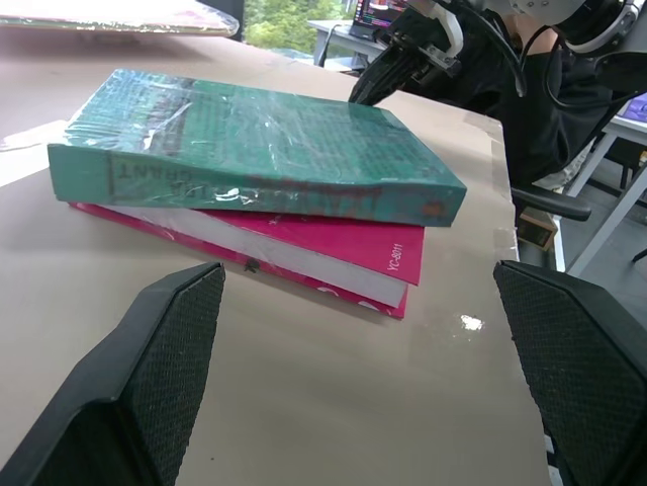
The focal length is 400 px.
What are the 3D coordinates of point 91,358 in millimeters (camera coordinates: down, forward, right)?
(18, 61, -36)

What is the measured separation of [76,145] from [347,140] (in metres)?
0.171

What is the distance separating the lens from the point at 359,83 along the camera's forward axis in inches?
15.27

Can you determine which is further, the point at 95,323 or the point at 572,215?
the point at 572,215

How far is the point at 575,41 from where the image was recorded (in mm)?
347

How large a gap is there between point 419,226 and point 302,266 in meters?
0.089

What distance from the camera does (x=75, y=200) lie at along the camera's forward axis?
21.1 centimetres

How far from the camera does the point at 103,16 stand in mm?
451

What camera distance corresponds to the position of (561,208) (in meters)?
0.706

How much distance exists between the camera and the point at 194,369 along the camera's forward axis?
0.079 meters

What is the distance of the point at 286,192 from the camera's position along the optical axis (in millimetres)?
228

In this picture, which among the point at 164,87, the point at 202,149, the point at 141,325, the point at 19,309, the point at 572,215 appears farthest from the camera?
the point at 572,215

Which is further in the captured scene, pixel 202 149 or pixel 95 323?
pixel 202 149

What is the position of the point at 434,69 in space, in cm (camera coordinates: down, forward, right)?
(-16.6, 37.5, 10.4)

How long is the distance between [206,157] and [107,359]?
17.7cm

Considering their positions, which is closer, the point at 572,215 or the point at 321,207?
the point at 321,207

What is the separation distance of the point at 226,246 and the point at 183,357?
0.556 ft

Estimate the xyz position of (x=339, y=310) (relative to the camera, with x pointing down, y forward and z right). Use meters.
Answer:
(0.037, 0.225, 0.008)

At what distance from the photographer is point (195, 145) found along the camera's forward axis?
0.229m

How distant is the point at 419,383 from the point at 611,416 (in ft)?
0.460

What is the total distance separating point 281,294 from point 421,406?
0.093 meters

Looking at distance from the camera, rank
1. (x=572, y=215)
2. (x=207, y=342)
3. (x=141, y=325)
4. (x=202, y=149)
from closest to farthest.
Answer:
(x=141, y=325)
(x=207, y=342)
(x=202, y=149)
(x=572, y=215)

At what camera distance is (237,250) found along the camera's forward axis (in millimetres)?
239
